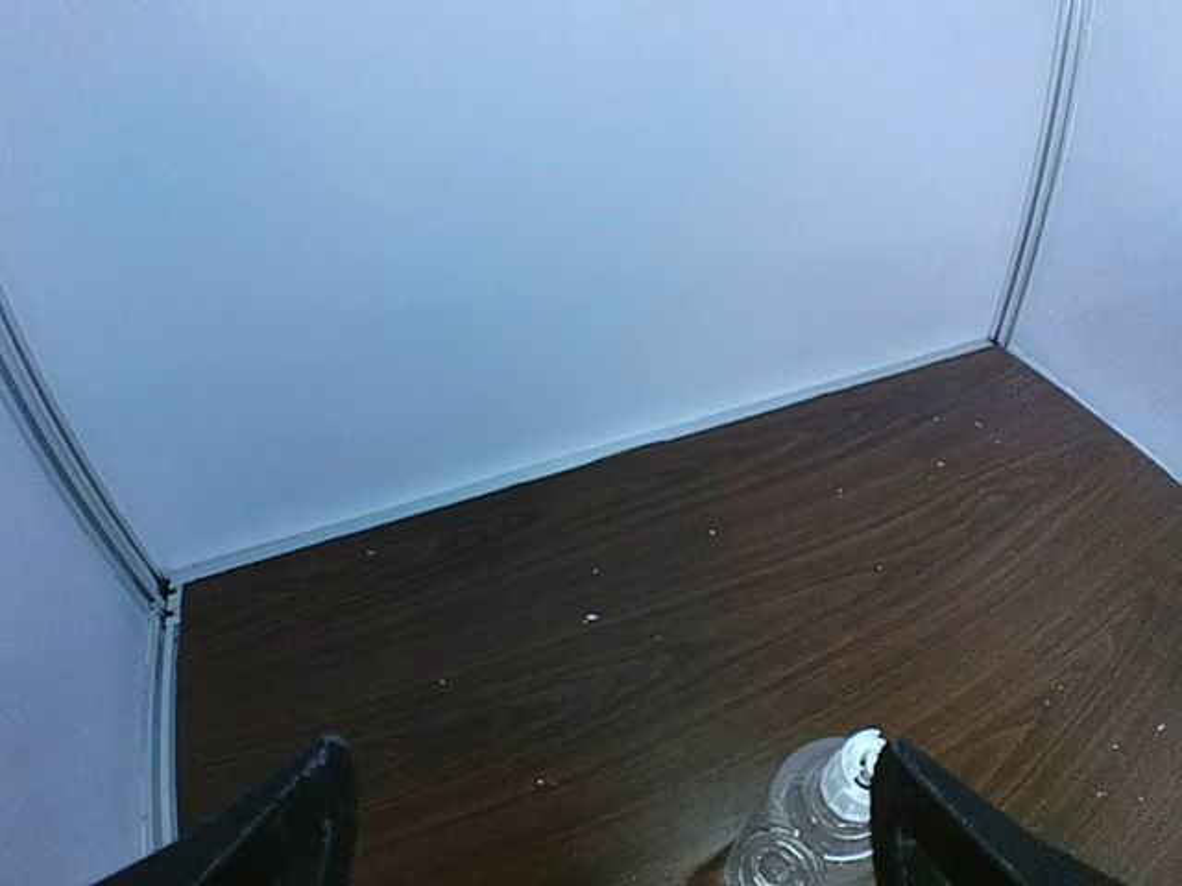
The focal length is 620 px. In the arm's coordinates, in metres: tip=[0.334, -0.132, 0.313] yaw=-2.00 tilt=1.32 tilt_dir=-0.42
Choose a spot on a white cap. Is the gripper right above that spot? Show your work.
White cap: pixel (846, 774)
Where the gripper would land: below the image
Offset right in the image: about 0.084 m
Offset up in the image: about 0.046 m
Image right, in the arm's axes = (cos(yaw), sin(yaw)) = (cos(-2.00), sin(-2.00)) = (-0.416, -0.909)
Image up, in the arm's axes = (-sin(yaw), cos(yaw)) = (0.909, -0.416)
Move = offset right * image right + offset up * image up = 0.084 * (-0.416, -0.909) + 0.046 * (0.909, -0.416) = (0.007, -0.095) m
Goal = tip + move = (0.334, -0.132) + (0.007, -0.095) = (0.341, -0.227) m
Length of the move = sqrt(0.007^2 + (-0.095)^2) = 0.095 m
Lined up (within 0.02 m)? 0.095 >= 0.02, so no
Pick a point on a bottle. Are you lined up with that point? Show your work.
Bottle: pixel (806, 835)
Where the gripper would land: below the image
Offset right in the image: about 0.075 m
Offset up in the image: about 0.035 m
Image right, in the arm's axes = (cos(yaw), sin(yaw)) = (cos(-2.00), sin(-2.00)) = (-0.416, -0.909)
Image up, in the arm's axes = (-sin(yaw), cos(yaw)) = (0.909, -0.416)
Move = offset right * image right + offset up * image up = 0.075 * (-0.416, -0.909) + 0.035 * (0.909, -0.416) = (0.001, -0.083) m
Goal = tip + move = (0.334, -0.132) + (0.001, -0.083) = (0.335, -0.215) m
Length of the move = sqrt(0.001^2 + (-0.083)^2) = 0.083 m
Lined up (within 0.02 m)? 0.083 >= 0.02, so no
